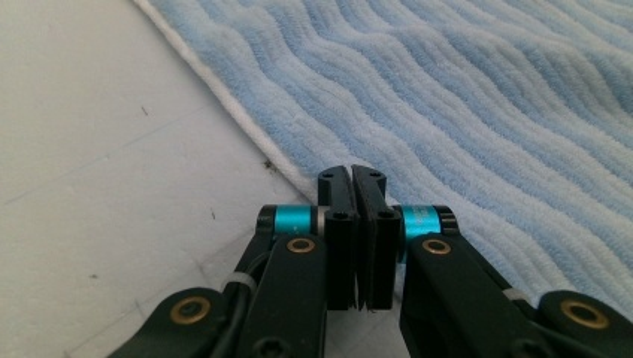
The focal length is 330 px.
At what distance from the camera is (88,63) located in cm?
14.4

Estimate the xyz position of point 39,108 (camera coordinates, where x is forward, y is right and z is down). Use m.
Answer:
(0.130, -0.112, -0.029)

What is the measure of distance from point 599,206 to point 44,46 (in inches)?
9.66

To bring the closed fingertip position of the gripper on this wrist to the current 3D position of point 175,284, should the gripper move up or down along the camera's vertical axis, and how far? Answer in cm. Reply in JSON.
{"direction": "down", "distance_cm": 2.5}

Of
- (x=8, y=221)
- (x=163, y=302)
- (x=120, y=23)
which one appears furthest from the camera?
(x=120, y=23)

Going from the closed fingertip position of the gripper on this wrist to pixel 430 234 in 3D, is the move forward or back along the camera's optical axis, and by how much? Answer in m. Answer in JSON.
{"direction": "back", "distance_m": 0.039}

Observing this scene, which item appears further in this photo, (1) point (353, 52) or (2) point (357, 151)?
(1) point (353, 52)

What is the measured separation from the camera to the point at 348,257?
76mm

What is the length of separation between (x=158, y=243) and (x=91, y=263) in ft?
0.067

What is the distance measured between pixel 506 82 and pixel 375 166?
83 millimetres

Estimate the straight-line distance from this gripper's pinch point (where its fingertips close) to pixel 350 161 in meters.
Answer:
0.020

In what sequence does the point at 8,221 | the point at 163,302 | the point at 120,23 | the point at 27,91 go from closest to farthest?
1. the point at 163,302
2. the point at 8,221
3. the point at 27,91
4. the point at 120,23

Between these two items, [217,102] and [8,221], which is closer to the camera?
[8,221]

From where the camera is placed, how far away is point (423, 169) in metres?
0.128

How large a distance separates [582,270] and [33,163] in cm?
19.8

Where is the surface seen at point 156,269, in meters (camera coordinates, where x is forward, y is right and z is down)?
(0.101, -0.051, 0.028)

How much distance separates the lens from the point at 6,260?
100 millimetres

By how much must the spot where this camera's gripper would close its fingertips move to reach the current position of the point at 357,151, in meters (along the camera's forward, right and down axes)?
(0.016, 0.007, -0.019)

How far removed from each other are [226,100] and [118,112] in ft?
0.142

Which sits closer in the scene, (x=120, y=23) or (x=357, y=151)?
(x=357, y=151)

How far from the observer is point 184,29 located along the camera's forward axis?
0.161 metres

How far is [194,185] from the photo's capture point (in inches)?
4.61

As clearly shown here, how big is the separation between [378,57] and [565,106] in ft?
0.296

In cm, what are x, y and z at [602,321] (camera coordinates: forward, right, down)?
(5.2, 4.7, 2.3)

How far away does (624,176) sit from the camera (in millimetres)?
132

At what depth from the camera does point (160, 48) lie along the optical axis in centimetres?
15.2

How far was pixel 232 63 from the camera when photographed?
0.151 meters
